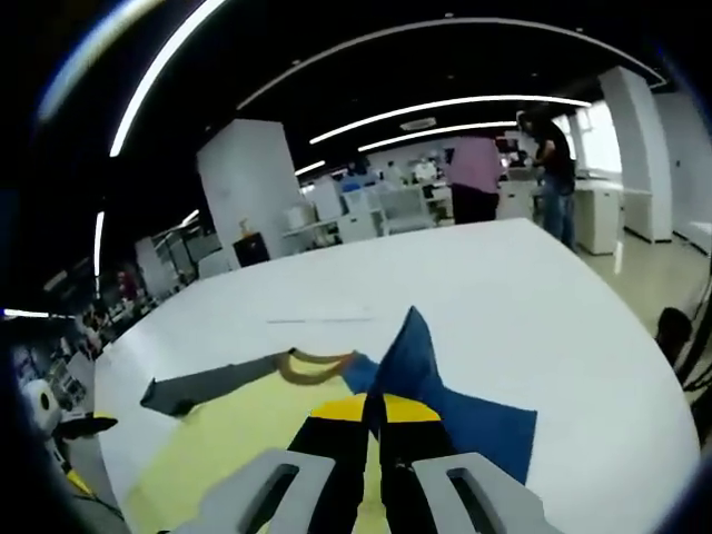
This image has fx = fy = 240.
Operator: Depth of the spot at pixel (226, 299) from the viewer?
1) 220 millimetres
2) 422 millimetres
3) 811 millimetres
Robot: 3
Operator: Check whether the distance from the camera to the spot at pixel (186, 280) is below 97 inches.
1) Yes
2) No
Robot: 2
